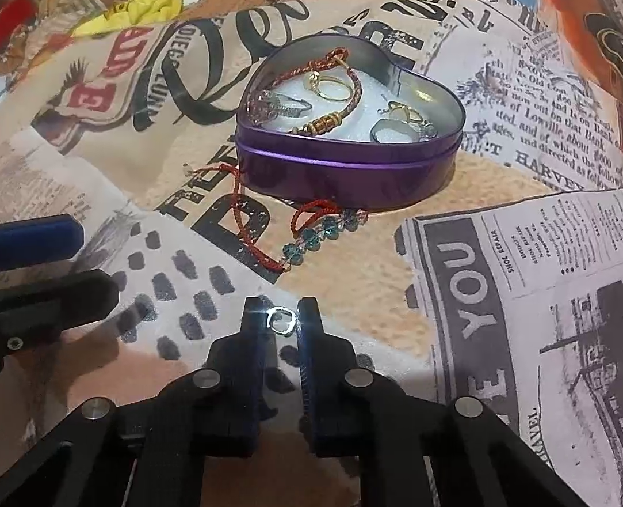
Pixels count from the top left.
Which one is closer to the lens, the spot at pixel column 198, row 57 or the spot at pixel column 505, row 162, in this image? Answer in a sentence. Pretty sure it's the spot at pixel column 505, row 162.
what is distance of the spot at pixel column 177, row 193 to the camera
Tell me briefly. Close to 15.4 centimeters.
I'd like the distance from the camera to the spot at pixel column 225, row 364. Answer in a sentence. I'd estimate 8.7 centimeters.
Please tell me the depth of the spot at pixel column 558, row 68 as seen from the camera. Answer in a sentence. The camera is 19.2 centimeters from the spot at pixel column 558, row 68.
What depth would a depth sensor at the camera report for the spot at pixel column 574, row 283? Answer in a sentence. I'd estimate 12.9 centimeters.
